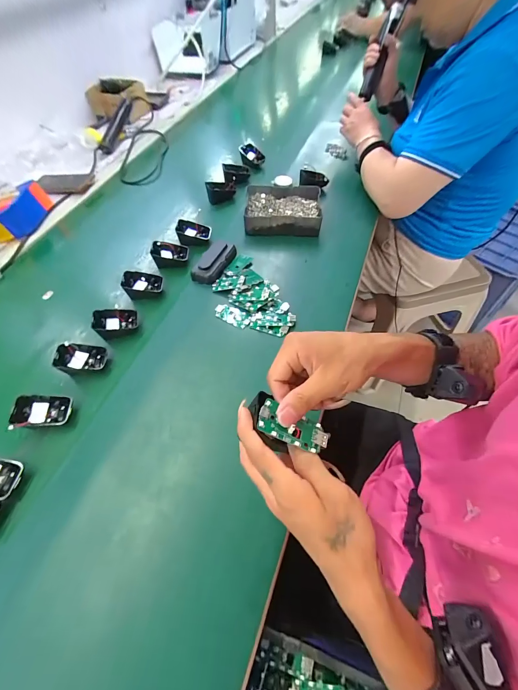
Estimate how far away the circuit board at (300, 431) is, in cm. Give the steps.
Endpoints: (257, 417), (329, 435)
Physical span ≈ 6.6 cm
Apparent span = √((329 − 257)² + (435 − 417)²) = 74 px
Focal length ≈ 300 px
Depth = focal length × physical span ÷ apparent span = 300 × 6.6 ÷ 74 = 26.8 cm
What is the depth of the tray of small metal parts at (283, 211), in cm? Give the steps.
Endpoints: (244, 210), (321, 212)
Physical span ≈ 16.6 cm
Apparent span = √((321 − 244)² + (212 − 210)²) = 77 px
Depth = focal length × physical span ÷ apparent span = 300 × 16.6 ÷ 77 = 64.7 cm
